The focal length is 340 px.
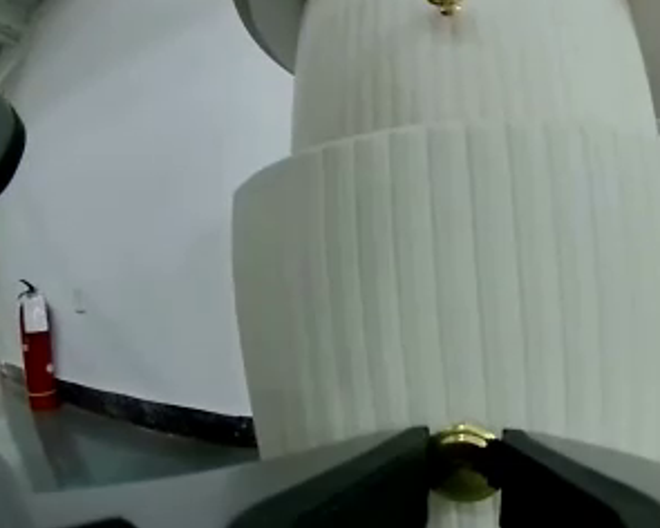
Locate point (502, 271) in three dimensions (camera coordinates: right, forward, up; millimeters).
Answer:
(57, 104, -3)

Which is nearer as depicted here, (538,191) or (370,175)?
(538,191)

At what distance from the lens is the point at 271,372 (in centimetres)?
15.0

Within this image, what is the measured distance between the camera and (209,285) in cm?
96.3

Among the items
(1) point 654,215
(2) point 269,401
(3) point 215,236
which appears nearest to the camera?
(1) point 654,215

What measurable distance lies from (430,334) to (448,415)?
3.1 centimetres

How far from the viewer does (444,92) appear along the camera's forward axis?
0.564 feet

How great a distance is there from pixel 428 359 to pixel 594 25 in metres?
0.241

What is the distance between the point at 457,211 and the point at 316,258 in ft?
0.184

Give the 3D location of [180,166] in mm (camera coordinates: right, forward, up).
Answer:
(-450, 1037, 277)

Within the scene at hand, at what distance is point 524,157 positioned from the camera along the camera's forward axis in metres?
0.100

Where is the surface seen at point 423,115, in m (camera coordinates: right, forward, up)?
(0.048, 0.178, 0.084)

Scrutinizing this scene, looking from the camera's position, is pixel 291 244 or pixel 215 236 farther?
pixel 215 236

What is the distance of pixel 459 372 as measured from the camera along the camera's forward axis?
4.31 inches

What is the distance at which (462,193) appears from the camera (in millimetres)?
109

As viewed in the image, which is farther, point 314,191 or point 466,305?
point 314,191

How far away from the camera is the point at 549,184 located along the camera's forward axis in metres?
0.097

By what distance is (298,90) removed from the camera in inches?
10.94

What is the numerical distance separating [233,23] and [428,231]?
1.212 metres

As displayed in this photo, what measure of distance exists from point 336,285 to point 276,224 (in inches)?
1.48

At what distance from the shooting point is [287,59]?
45.8 centimetres

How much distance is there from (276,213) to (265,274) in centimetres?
2.5

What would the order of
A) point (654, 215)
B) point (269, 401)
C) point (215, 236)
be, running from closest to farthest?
point (654, 215), point (269, 401), point (215, 236)
